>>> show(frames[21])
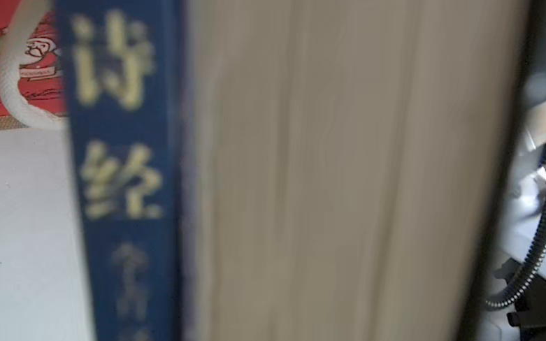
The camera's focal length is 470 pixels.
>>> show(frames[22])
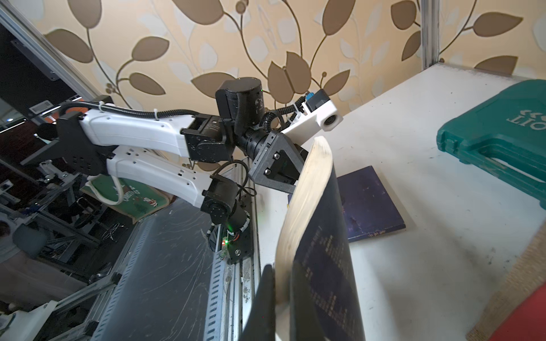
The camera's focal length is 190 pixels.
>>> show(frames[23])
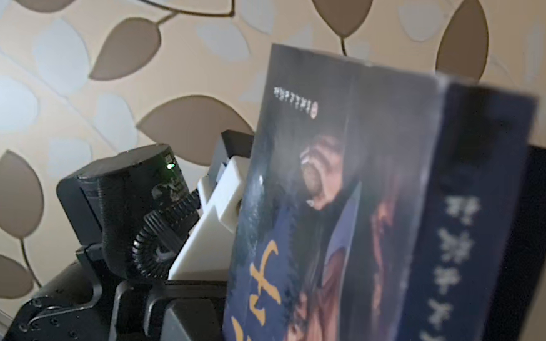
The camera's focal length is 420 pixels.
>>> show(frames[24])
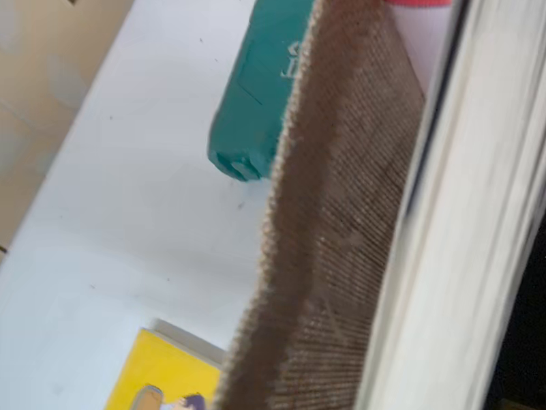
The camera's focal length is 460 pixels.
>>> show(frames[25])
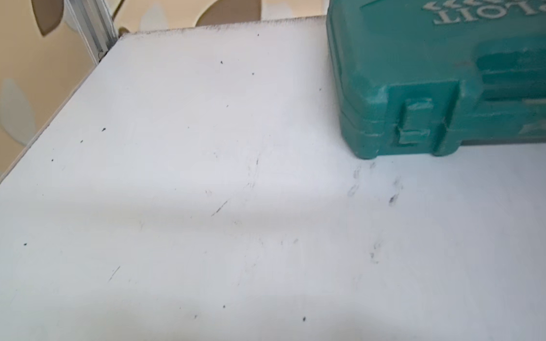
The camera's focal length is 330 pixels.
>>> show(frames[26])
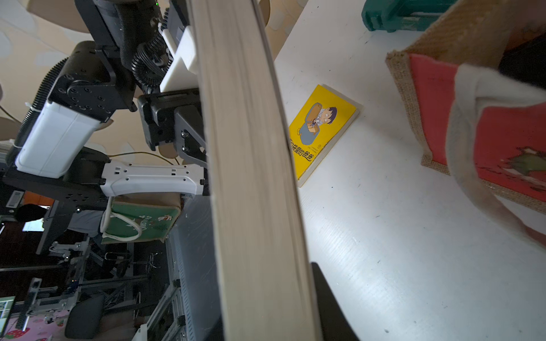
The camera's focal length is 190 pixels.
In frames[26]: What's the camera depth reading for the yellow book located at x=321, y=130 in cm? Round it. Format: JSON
{"value_cm": 44}
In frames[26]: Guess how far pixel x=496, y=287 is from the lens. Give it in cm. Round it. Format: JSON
{"value_cm": 23}
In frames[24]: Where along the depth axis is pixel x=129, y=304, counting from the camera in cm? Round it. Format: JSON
{"value_cm": 48}
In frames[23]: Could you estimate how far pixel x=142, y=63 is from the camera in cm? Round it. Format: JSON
{"value_cm": 67}
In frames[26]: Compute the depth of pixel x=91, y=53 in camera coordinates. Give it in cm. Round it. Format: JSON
{"value_cm": 24}
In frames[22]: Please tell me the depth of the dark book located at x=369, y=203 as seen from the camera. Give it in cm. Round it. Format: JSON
{"value_cm": 37}
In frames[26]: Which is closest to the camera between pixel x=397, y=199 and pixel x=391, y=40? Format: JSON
{"value": "pixel x=397, y=199"}
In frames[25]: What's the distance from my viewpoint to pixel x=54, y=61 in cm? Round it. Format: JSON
{"value_cm": 39}
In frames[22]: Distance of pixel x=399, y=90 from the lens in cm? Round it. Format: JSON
{"value_cm": 61}
